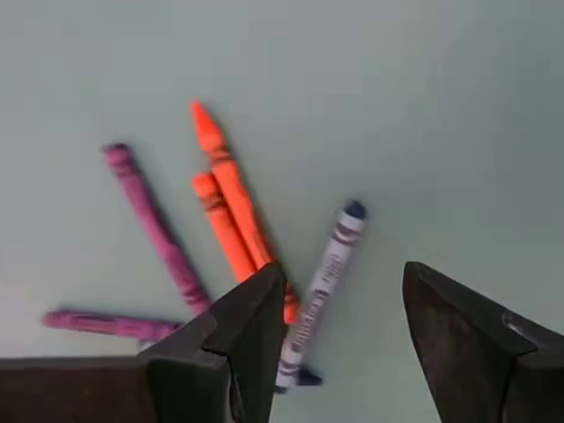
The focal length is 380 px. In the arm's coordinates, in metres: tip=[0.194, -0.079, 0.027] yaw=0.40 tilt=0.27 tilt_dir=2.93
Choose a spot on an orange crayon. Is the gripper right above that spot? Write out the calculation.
Orange crayon: at (205, 183)
Spot straight below the gripper: (357, 248)
Error right in the picture: about -0.058 m
Error up in the picture: about 0.024 m
Picture right, in the arm's axes = (cos(yaw), sin(yaw)) = (cos(0.40), sin(0.40)) = (0.921, 0.389)
Picture up, in the arm's axes = (-sin(yaw), cos(yaw)) = (-0.389, 0.921)
Move = error right * picture right + error up * picture up = -0.058 * (0.921, 0.389) + 0.024 * (-0.389, 0.921) = (-0.063, 0.000) m
Target = tip + move = (0.194, -0.079) + (-0.063, 0.000) = (0.131, -0.079) m
Distance to move = sqrt((-0.063)^2 + 0.000^2) = 0.063 m
Lined up (within 0.02 m)? 0.063 >= 0.02, so no
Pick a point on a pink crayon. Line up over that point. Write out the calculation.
Pink crayon: at (119, 154)
Spot straight below the gripper: (357, 248)
Error right in the picture: about -0.094 m
Error up in the picture: about 0.034 m
Picture right, in the arm's axes = (cos(yaw), sin(yaw)) = (cos(0.40), sin(0.40)) = (0.921, 0.389)
Picture up, in the arm's axes = (-sin(yaw), cos(yaw)) = (-0.389, 0.921)
Move = error right * picture right + error up * picture up = -0.094 * (0.921, 0.389) + 0.034 * (-0.389, 0.921) = (-0.100, -0.005) m
Target = tip + move = (0.194, -0.079) + (-0.100, -0.005) = (0.094, -0.084) m
Distance to move = sqrt((-0.100)^2 + (-0.005)^2) = 0.100 m
Already lined up (within 0.02 m)? 0.100 >= 0.02, so no
